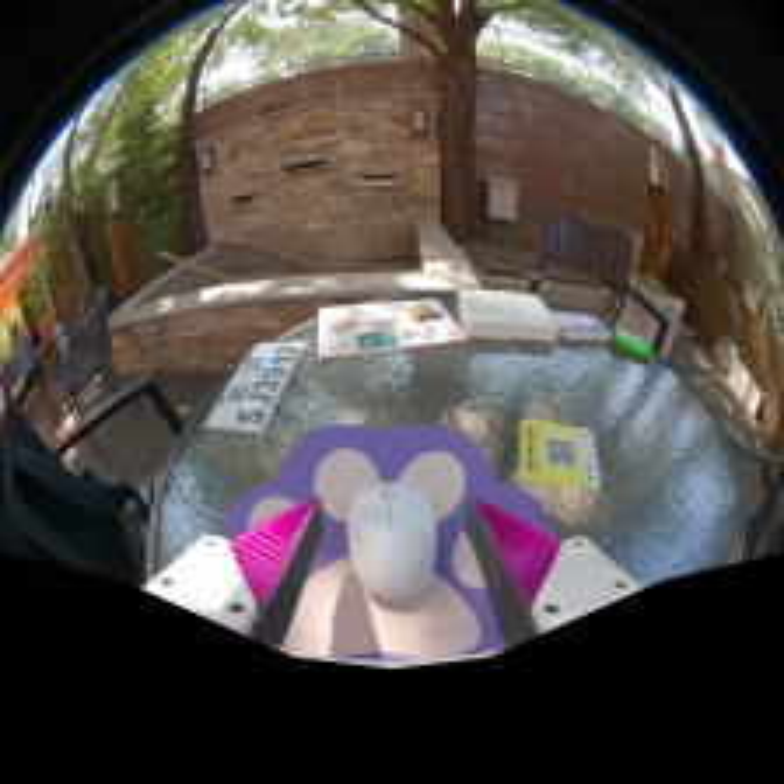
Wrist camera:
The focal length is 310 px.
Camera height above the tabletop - 22.9 centimetres
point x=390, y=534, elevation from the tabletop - 4.5 centimetres
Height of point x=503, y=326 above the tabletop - 2.1 centimetres
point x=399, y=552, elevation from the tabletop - 4.4 centimetres
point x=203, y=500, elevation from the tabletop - 0.0 centimetres
